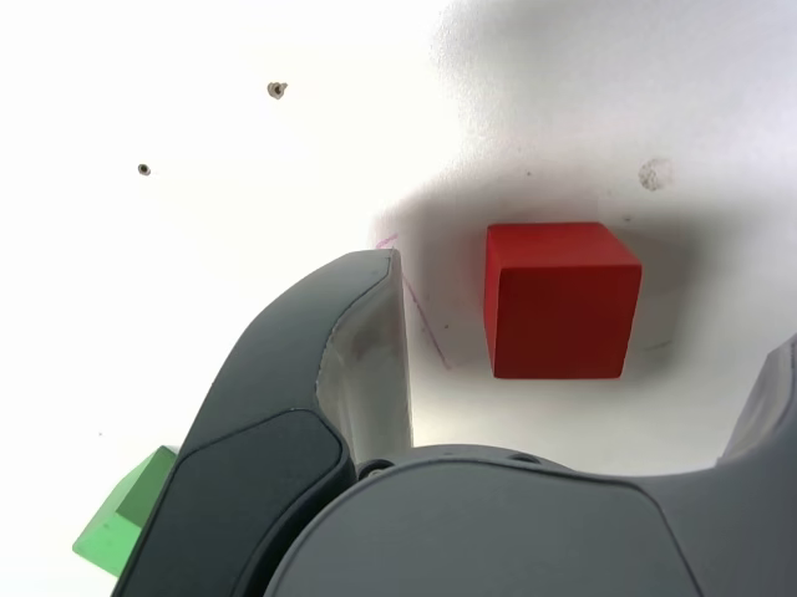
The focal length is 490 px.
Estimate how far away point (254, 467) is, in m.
0.068
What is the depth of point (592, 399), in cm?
20.6
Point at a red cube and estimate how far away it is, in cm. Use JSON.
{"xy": [562, 299], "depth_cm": 14.2}
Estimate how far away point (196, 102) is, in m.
0.161
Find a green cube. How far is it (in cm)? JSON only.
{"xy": [117, 529], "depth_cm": 20.5}
